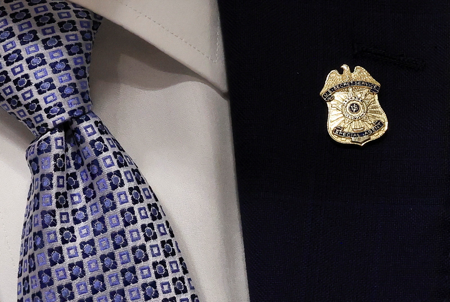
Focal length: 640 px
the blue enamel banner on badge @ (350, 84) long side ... 19 mm.
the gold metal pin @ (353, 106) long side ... 27 mm.
